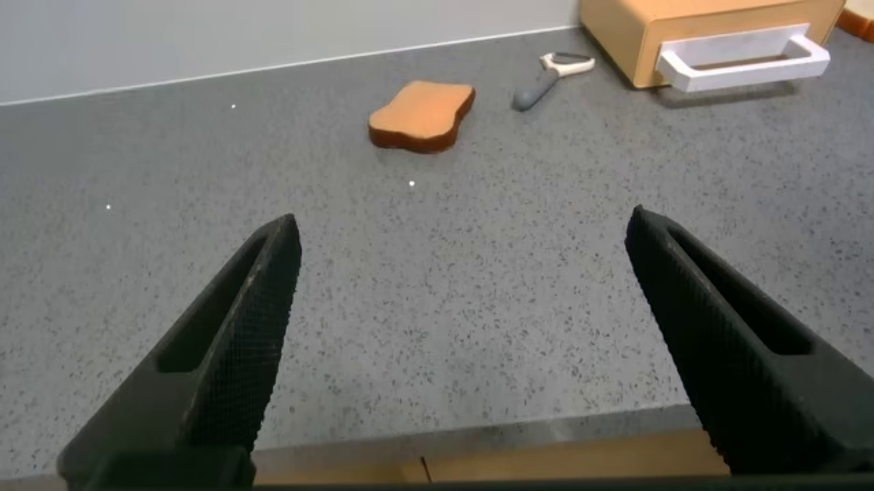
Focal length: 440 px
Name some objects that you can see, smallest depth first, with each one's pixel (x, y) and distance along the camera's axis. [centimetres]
- wooden box: [691, 45]; 45.3 cm
- toy bread slice: [424, 116]; 46.5 cm
- gray handled peeler: [556, 64]; 53.5 cm

